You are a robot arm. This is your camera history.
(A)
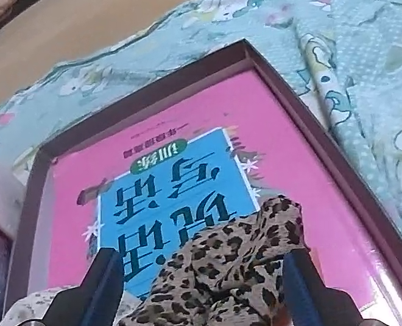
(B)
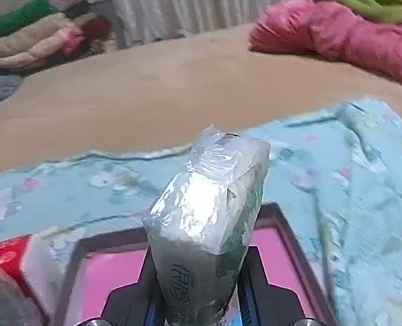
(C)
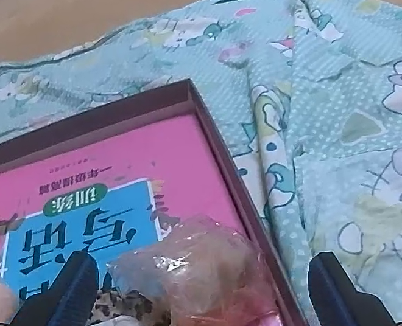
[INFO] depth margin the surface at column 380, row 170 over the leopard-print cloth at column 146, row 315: 5.9 centimetres
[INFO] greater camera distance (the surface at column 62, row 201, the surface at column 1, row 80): The surface at column 1, row 80
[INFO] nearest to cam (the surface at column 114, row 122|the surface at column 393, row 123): The surface at column 393, row 123
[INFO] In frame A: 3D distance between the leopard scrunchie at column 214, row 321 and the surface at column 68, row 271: 15.6 centimetres
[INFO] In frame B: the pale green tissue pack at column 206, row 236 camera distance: 8.6 centimetres
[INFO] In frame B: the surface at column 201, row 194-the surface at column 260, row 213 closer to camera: The surface at column 201, row 194
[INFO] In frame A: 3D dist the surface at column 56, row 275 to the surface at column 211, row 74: 21.6 centimetres
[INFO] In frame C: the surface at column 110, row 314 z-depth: 16.3 centimetres
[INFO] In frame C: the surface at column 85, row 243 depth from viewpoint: 22.6 centimetres
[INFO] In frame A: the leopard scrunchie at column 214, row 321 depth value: 13.7 centimetres
